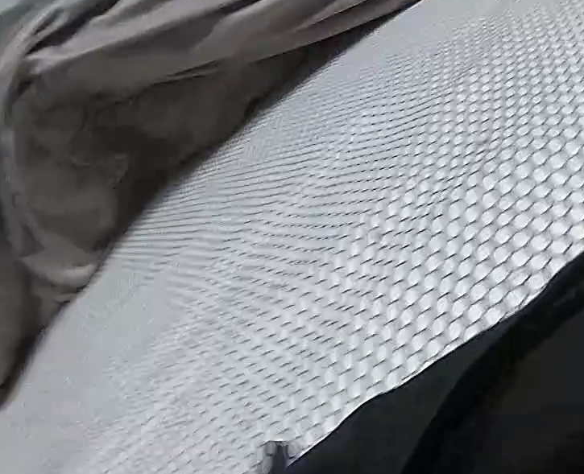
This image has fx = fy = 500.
<question>How much distance separates the camera from pixel (267, 211)?
Options: 36 centimeters | 15 centimeters | 24 centimeters | 56 centimeters</question>
<answer>36 centimeters</answer>
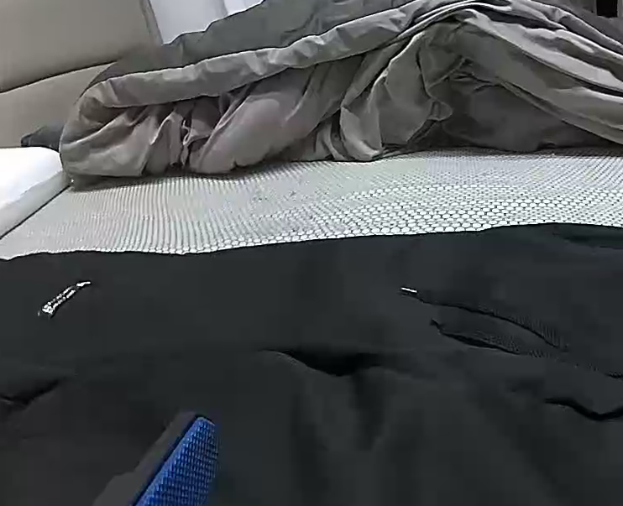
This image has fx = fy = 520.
<question>How much distance separates the camera from pixel (139, 105)?
Options: 169 centimeters | 51 centimeters | 309 centimeters | 93 centimeters</question>
<answer>93 centimeters</answer>
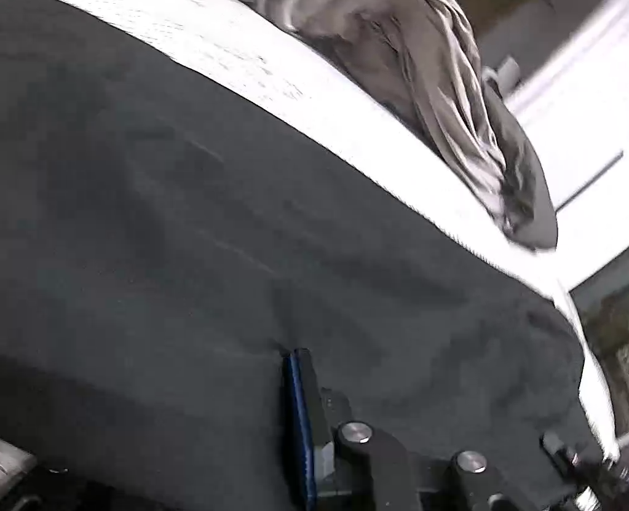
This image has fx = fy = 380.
<question>How much distance separates the camera from pixel (471, 110)?
Options: 54 centimeters | 78 centimeters</question>
<answer>78 centimeters</answer>
